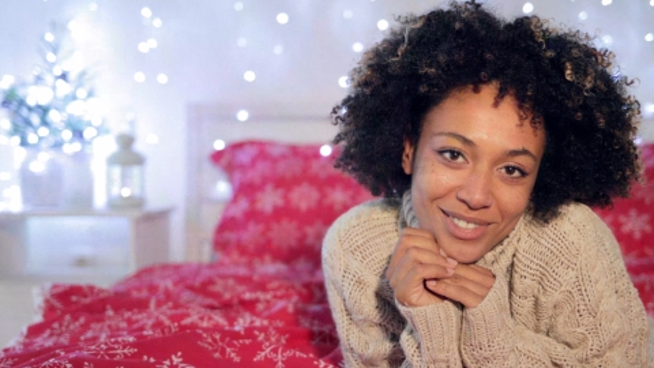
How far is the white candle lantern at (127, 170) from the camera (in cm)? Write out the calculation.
Edge pixels: (124, 133), (123, 208)
True size ≈ 28.1 cm
Size in the image = √((124 − 123)² + (208 − 133)²) = 75 px
Focal length ≈ 640 px
Distance from the camera = focal length × true size ÷ size in the image = 640 × 28.1 ÷ 75 = 239.8 cm
